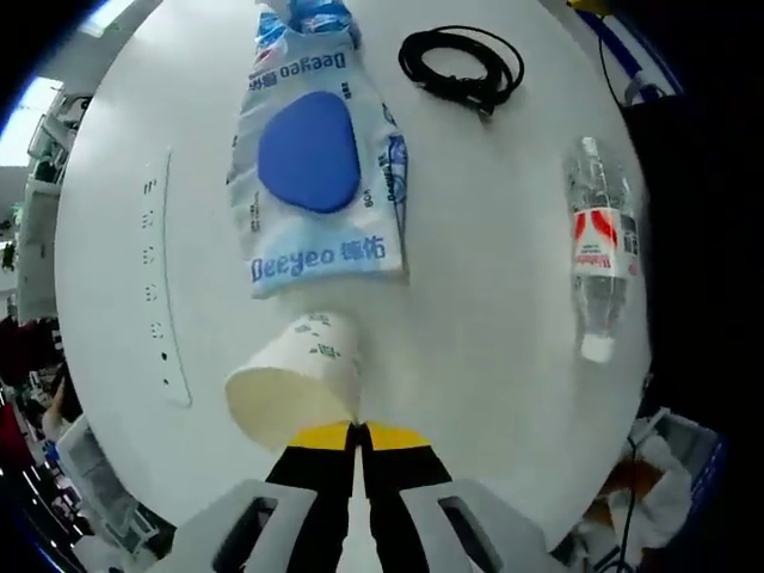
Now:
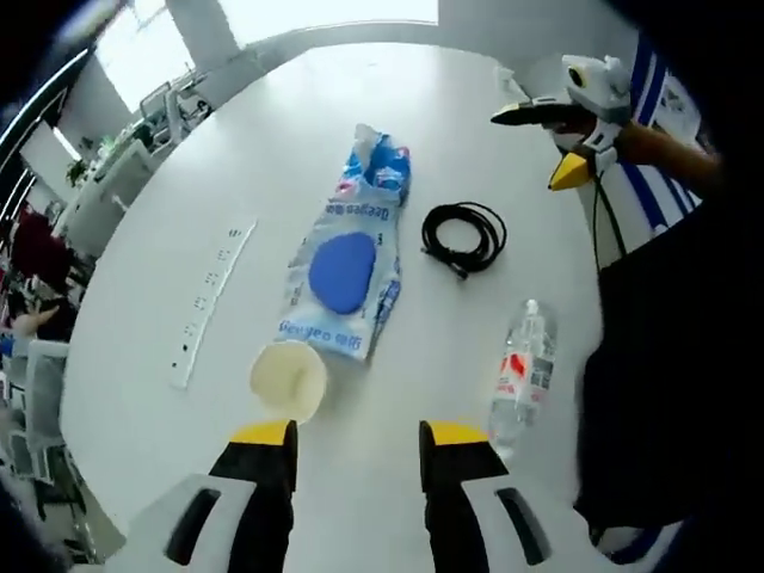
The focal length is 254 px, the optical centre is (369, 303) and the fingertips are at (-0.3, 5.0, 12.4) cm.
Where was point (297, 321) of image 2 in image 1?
[273, 252]
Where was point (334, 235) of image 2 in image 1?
[276, 111]
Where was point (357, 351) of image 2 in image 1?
[385, 259]
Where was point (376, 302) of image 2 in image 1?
[380, 174]
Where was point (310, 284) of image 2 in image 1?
[269, 189]
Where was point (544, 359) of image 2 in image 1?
[626, 215]
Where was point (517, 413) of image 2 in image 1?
[617, 293]
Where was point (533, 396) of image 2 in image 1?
[630, 268]
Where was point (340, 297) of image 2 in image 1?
[323, 189]
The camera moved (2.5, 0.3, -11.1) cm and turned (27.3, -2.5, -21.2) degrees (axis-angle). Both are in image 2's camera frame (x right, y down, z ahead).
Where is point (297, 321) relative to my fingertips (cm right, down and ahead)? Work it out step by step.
Match in image 1: (273, 252)
Lens distortion: too large to triangulate
Depth ≈ 28.0 cm
Right of the camera ≈ -8.2 cm
Down from the camera ≈ 2.1 cm
Offset = (right, down, depth) − fingertips = (-8.2, 2.1, 28.0) − (-0.3, 5.0, 12.4) = (-7.9, -2.9, 15.6) cm
If I closed now, would that point be between the fingertips? no
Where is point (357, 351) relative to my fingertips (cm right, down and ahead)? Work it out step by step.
Match in image 1: (385, 259)
Lens distortion: small
With the camera's turn undone = (385, 259) rotated by (-27.3, 2.5, 21.2) degrees = (389, 392)
Shift in y = 392 − 351 = 41 px
Pixels from centre = 392 − 303 = 89 px
Depth = (focal length × move down − pixels from centre × move ahead) ÷ shift = (254 × 0.3 − 89 × (-11.1)) ÷ 41 = (76.2 − (-987.9)) ÷ 41 = 1064.1 ÷ 41 = 26.0 cm
Right of the camera = (x − centre x) × depth ÷ focal length = (357 − 369) × 26.0 ÷ 254 = -1.2 cm
Down from the camera = (y − centre y) × depth ÷ focal length = (351 − 303) × 26.0 ÷ 254 = 4.9 cm
Offset = (right, down, depth) − fingertips = (-1.2, 4.9, 26.0) − (-0.3, 5.0, 12.4) = (-0.9, -0.1, 13.6) cm
If I closed now, would that point be between the fingertips? no
